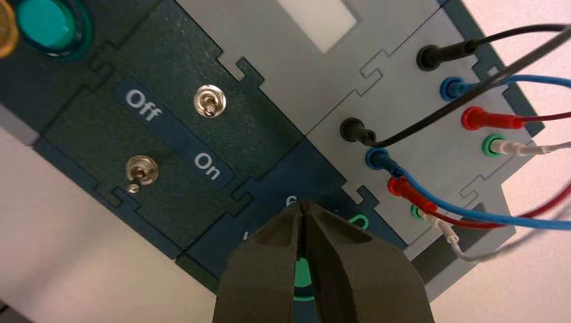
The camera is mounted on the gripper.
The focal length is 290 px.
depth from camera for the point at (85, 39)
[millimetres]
I'd say 136 millimetres.
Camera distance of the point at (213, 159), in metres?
That's 0.157 metres.
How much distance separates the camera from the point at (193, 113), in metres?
0.151 metres, roughly.
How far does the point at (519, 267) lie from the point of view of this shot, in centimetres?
Its depth is about 22.9 centimetres.
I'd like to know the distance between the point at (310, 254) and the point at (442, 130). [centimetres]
My estimate is 10.8 centimetres.
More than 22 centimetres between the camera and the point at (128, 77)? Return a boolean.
false
